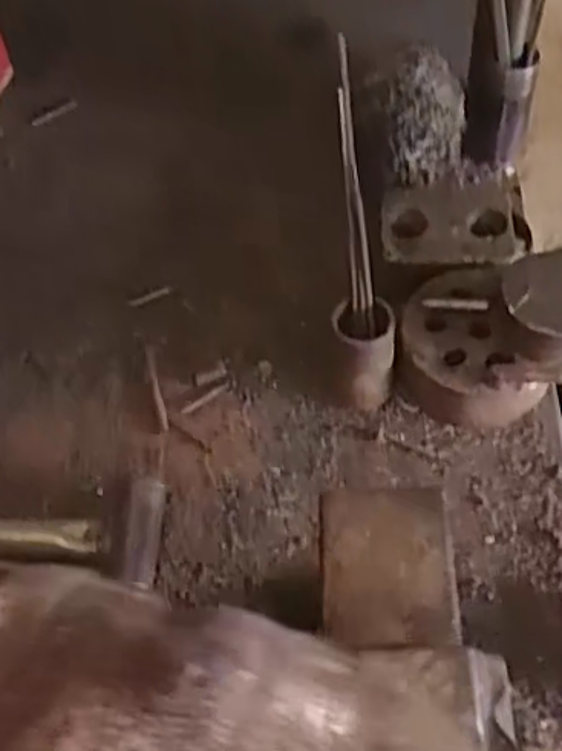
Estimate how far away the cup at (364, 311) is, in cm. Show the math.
Edge pixels: (345, 40), (343, 390)
Real size ~ 22.0 cm
Size in the image = sqrt((345 - 343)**2 + (390 - 40)**2) = 350 px
Focal length ~ 890 px
Depth = focal length * real size / size in the image = 890 * 22.0 / 350 = 55.9 cm
